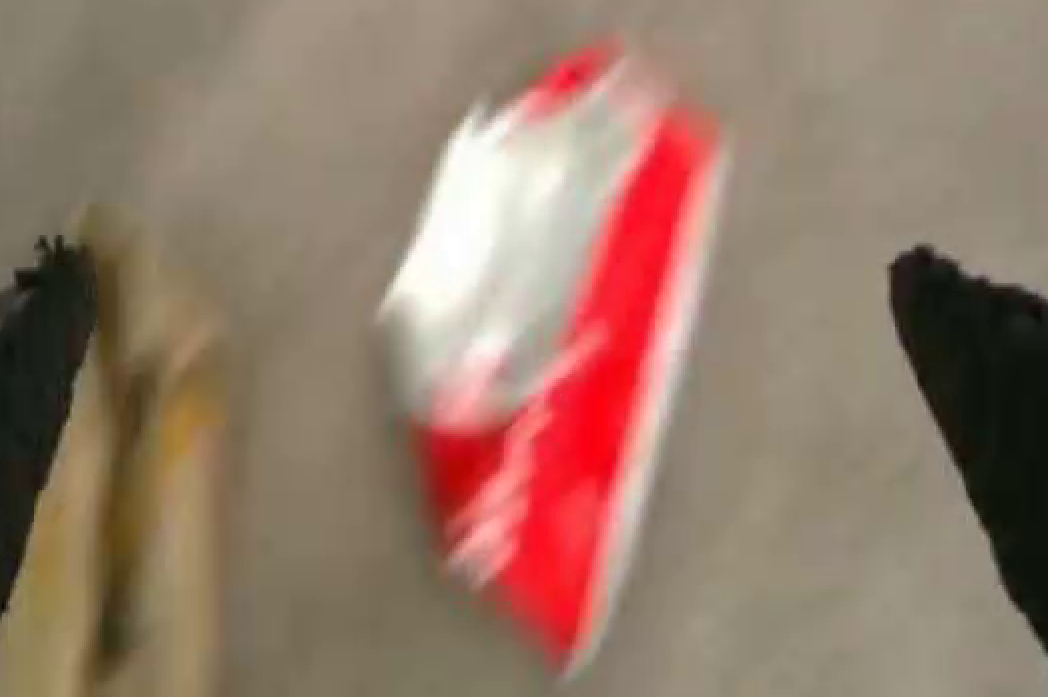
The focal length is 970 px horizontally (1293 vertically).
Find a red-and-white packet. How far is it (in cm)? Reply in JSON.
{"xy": [538, 305], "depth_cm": 32.9}
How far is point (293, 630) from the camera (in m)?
0.311
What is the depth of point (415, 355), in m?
0.327
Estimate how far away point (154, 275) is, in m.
0.318
